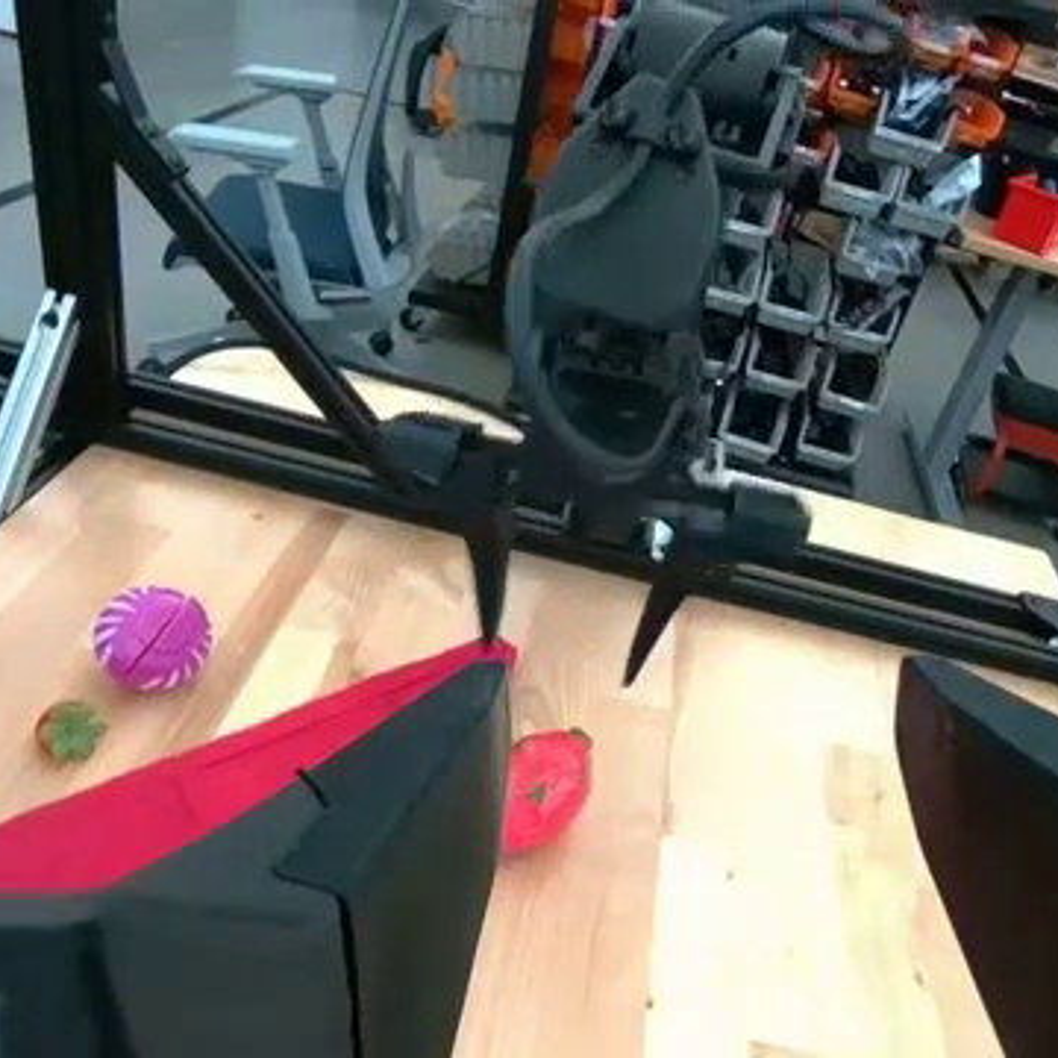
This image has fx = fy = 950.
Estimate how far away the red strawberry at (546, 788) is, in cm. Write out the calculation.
Physical size ≈ 5.1 cm
Opposite edges: (546, 733), (546, 841)
Size in pixels = 841 - 733 = 108 px
Distance = focal length × physical size / size in pixels = 950 × 5.1 / 108 = 44.9 cm
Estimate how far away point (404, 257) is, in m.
2.160
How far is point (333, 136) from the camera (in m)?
2.308
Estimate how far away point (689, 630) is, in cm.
63.4
